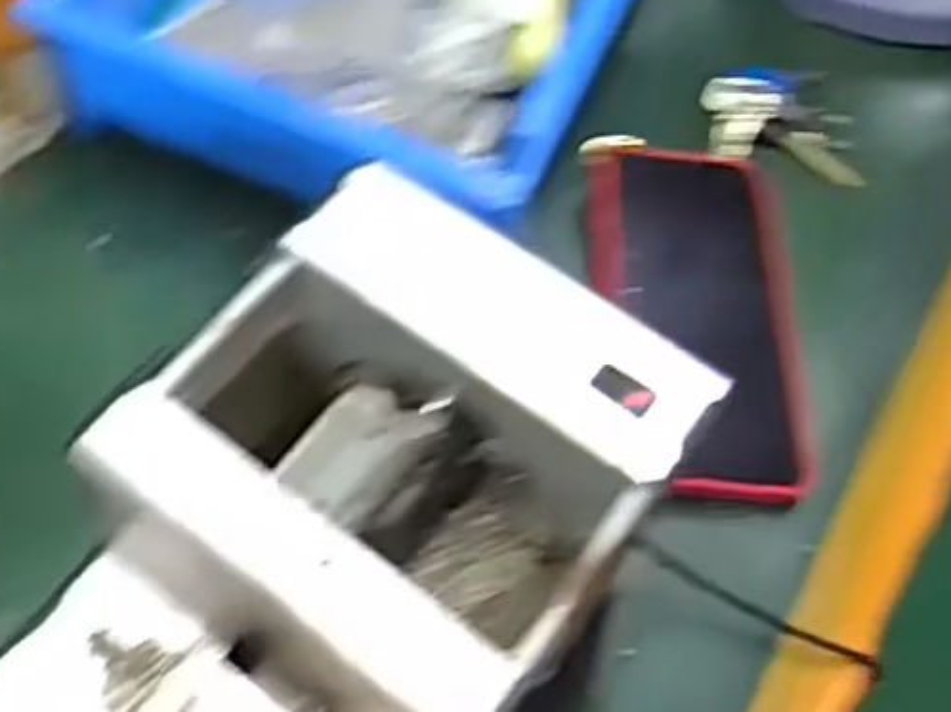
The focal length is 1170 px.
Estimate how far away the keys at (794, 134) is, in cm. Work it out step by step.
Opposite edges: (705, 85), (863, 185)
Actual span ≈ 9.2 cm
Span in the image = sqrt((863 - 705)^2 + (185 - 85)^2) = 187 px
Distance from the camera = focal length * actual span / span in the image = 1170 * 9.2 / 187 = 57.6 cm
